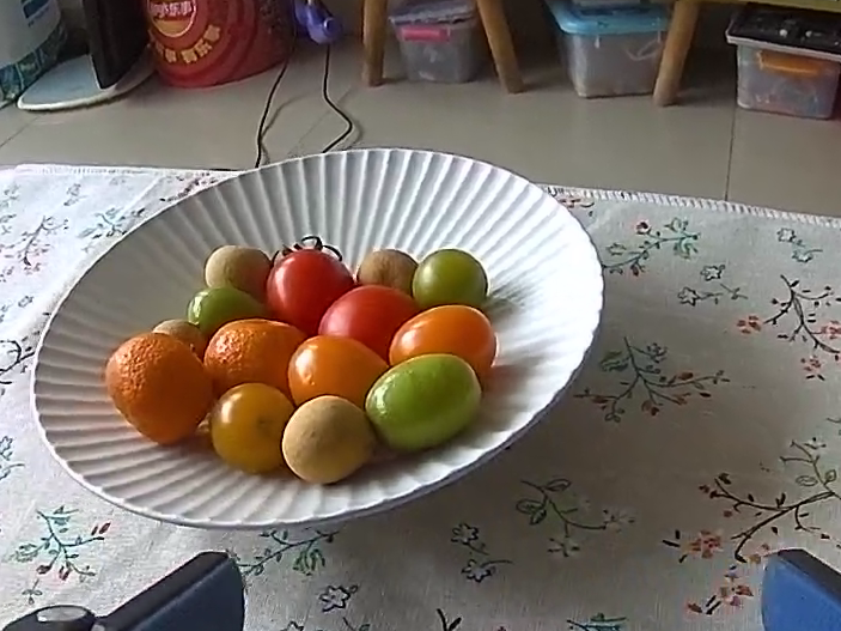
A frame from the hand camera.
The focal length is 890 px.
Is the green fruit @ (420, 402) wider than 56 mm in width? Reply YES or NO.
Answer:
NO.
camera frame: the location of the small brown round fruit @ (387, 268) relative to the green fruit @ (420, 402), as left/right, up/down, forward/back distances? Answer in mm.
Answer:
left by 20, up by 46, forward by 76
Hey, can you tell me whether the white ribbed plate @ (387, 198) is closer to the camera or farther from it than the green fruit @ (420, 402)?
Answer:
farther
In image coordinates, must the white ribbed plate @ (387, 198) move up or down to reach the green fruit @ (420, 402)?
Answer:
down
